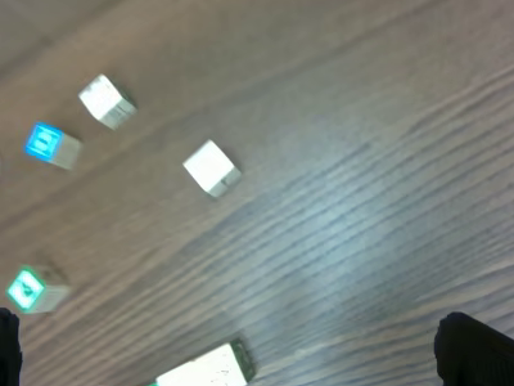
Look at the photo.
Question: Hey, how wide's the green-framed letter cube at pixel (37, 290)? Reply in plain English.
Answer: Close to 4.3 centimeters.

